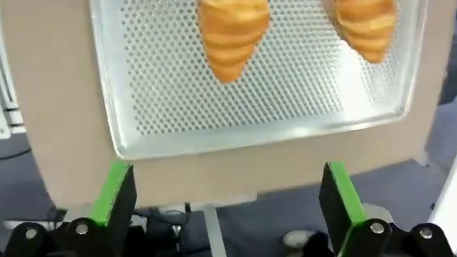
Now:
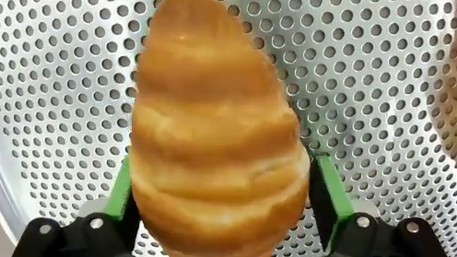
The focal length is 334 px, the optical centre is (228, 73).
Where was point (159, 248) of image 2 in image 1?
[193, 64]
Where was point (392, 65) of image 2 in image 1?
out of view
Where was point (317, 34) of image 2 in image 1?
out of view
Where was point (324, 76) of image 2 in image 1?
out of view
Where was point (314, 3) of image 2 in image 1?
out of view
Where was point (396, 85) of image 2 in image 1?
out of view
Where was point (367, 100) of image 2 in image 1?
out of view
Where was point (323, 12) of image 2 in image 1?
out of view
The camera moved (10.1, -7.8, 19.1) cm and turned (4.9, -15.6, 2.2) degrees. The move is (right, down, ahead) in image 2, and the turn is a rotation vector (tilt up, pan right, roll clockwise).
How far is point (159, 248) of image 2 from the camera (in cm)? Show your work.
Match in image 1: (193, 64)
Lens distortion: too large to triangulate
Estimated depth: about 16.9 cm
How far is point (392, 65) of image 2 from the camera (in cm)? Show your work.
Match in image 1: out of view, so can't triangulate
Estimated depth: about 13.2 cm
